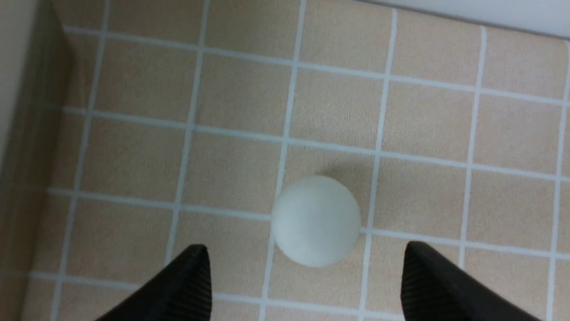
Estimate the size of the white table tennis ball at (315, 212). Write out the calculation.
Physical size ≈ 3.8 cm
Endpoints: (315, 175), (315, 266)
Size in pixels = 266 − 175 = 91 px
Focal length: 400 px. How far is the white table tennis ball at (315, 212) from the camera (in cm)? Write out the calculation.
Depth = focal length × physical size ÷ size in pixels = 400 × 3.8 ÷ 91 = 16.7 cm
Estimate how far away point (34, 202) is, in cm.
17.3
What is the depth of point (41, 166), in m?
0.175
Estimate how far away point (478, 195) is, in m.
0.204
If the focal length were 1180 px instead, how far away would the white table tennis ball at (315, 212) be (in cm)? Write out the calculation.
Depth = focal length × physical size ÷ size in pixels = 1180 × 3.8 ÷ 91 = 49.3 cm
